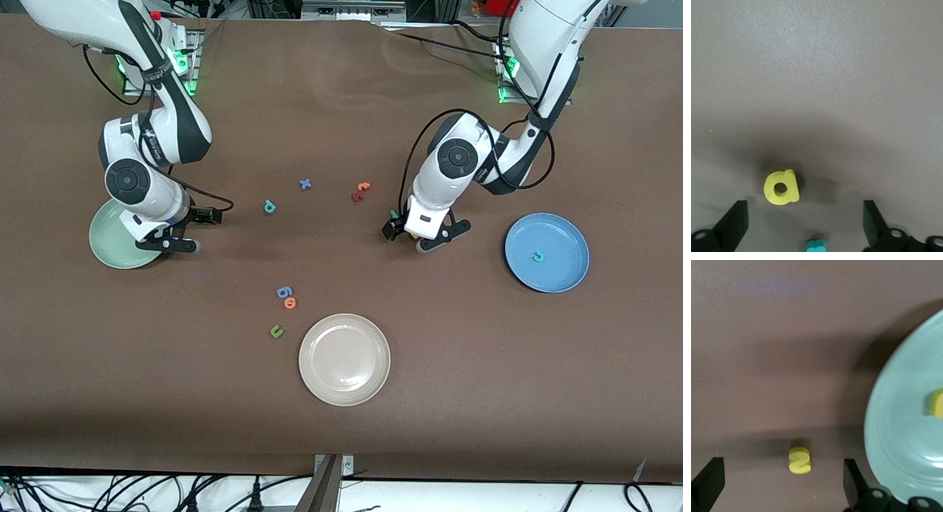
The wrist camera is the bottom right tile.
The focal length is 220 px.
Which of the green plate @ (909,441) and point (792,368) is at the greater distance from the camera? the green plate @ (909,441)
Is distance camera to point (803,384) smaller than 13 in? yep
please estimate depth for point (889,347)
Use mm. 174 mm
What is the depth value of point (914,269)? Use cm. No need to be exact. 16 cm
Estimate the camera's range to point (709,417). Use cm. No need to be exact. 18 cm
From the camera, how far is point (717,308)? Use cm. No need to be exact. 15 cm
